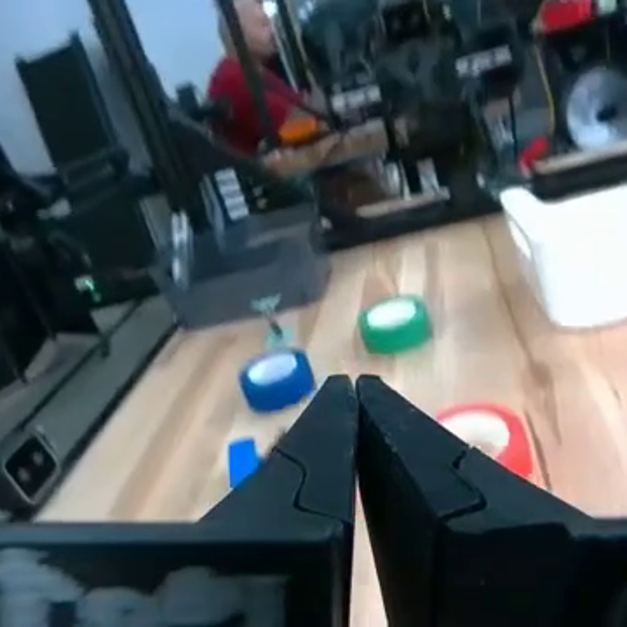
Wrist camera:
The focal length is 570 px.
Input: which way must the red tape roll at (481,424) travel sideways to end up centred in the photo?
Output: left
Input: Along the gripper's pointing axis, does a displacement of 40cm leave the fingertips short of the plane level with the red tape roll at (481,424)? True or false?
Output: false
